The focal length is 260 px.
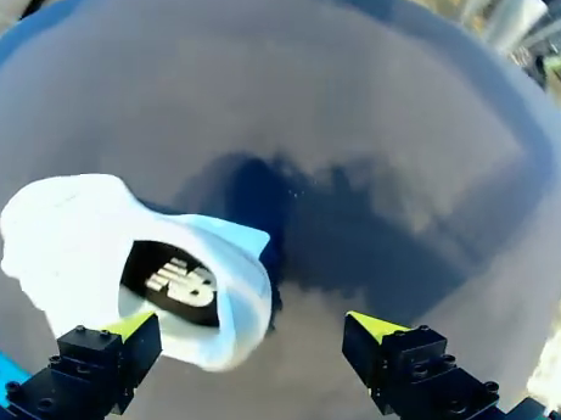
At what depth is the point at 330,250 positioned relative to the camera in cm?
22.6

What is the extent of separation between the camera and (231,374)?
0.731 ft

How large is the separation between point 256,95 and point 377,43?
0.15 metres

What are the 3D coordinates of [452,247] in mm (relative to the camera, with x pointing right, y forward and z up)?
(191, 237, -39)

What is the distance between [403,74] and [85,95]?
34.7cm

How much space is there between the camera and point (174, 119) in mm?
213

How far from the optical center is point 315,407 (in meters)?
0.23

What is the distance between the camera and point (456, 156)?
0.23 metres

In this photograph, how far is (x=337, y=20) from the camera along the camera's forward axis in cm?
22.1

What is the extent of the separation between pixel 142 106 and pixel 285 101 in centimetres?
13.7

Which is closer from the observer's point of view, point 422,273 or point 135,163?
point 135,163

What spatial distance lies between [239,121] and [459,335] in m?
0.36

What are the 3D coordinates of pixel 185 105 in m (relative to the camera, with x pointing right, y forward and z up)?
(-0.086, 0.213, 0.098)

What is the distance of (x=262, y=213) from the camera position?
0.725 feet

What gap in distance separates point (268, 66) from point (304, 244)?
0.17 meters

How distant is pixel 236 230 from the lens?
21.4 centimetres

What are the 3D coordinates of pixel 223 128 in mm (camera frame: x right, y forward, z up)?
(-49, 216, 73)

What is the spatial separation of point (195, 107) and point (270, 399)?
31.1cm

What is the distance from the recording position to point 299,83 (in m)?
0.22
